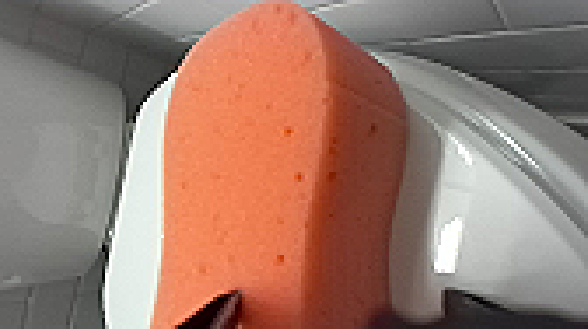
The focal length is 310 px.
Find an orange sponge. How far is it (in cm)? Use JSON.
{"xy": [285, 131], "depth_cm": 11.1}
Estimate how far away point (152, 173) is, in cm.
33.8
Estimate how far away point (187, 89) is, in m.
0.162
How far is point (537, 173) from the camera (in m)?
0.124
